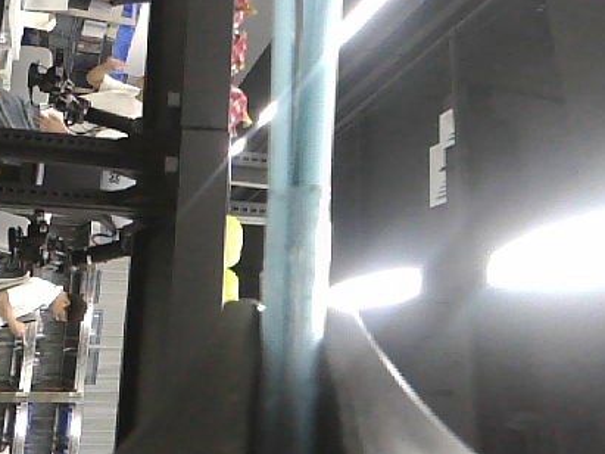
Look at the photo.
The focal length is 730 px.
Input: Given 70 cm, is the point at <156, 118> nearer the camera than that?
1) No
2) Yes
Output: 1
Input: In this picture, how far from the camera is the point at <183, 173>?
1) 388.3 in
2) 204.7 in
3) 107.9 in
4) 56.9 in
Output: 4
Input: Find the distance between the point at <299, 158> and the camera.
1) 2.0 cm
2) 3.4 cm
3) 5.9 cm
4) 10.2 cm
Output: 4
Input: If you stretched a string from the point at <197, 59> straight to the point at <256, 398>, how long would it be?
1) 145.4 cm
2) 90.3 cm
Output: 1
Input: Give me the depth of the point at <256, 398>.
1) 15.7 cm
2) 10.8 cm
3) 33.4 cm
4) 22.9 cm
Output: 2
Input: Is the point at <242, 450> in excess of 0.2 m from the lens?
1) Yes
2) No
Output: 2
